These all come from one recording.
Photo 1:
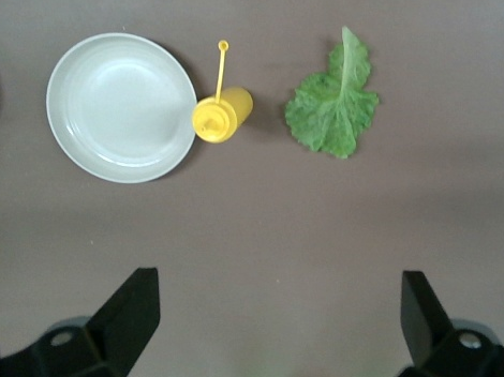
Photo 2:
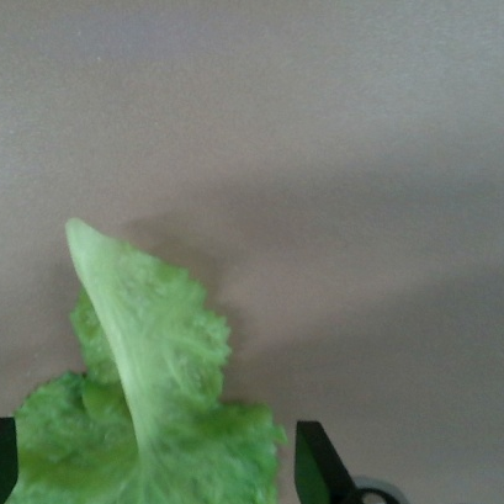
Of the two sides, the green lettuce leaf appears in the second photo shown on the left.
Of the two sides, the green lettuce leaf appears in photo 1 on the right.
